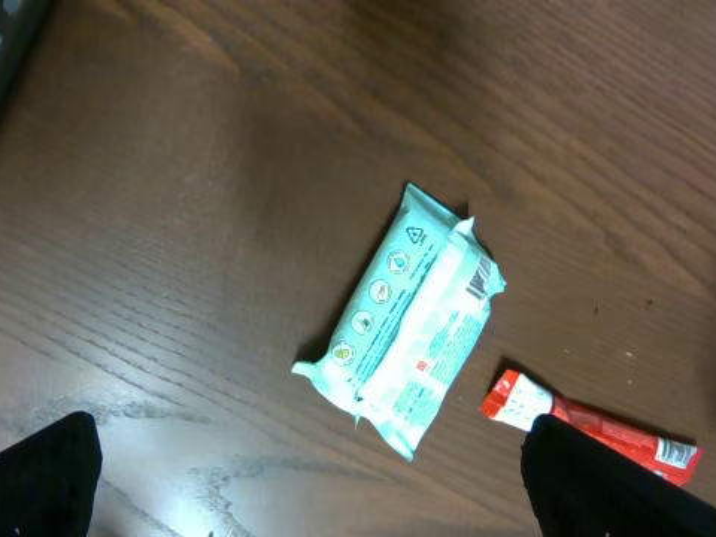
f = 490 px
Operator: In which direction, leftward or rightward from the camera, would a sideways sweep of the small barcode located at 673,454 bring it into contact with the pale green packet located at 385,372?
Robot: Leftward
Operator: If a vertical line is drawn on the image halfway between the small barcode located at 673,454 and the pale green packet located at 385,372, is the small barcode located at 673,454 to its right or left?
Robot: Right
